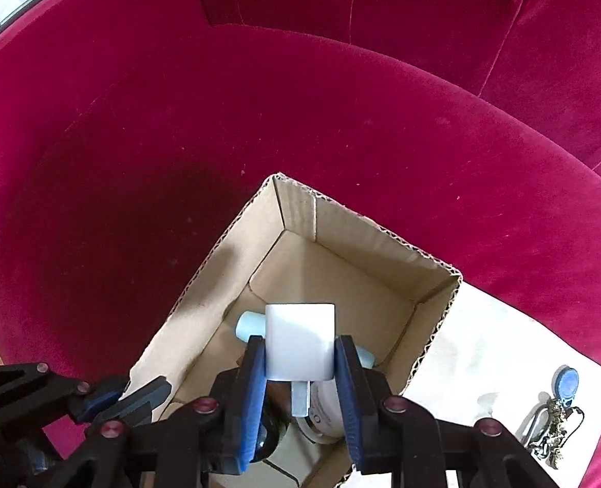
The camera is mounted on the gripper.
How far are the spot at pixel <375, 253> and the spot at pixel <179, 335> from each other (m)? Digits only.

0.122

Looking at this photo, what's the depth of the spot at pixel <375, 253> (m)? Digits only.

0.181

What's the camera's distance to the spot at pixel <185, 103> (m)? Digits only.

0.314

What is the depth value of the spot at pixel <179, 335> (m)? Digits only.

0.161

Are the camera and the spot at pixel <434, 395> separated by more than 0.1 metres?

yes

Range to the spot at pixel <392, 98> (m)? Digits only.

0.291

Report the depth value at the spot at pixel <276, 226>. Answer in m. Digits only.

0.217

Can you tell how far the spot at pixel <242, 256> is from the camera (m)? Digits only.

0.190

